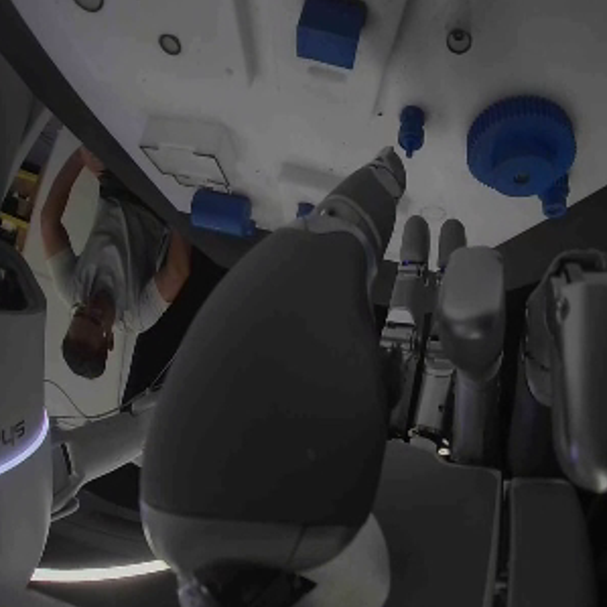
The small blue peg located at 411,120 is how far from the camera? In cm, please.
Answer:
Roughly 11.6 cm.
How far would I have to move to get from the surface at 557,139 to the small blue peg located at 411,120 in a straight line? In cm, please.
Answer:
Roughly 7.2 cm.
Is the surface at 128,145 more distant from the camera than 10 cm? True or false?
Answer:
True.
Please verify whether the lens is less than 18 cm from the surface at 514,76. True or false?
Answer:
True.
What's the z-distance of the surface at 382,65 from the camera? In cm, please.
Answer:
Roughly 9.5 cm.
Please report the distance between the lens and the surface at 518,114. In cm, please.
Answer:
Roughly 8.4 cm.
